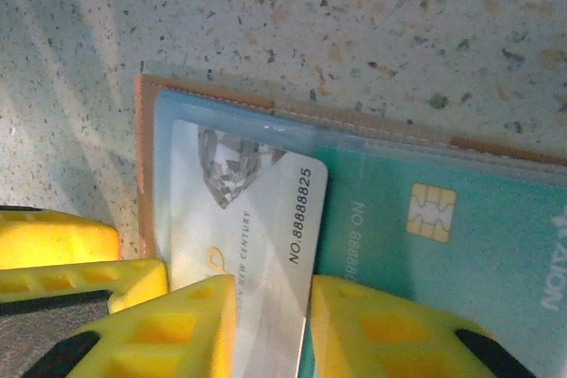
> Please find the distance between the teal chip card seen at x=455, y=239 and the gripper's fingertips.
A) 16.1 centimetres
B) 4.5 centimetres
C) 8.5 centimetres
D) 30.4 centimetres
B)
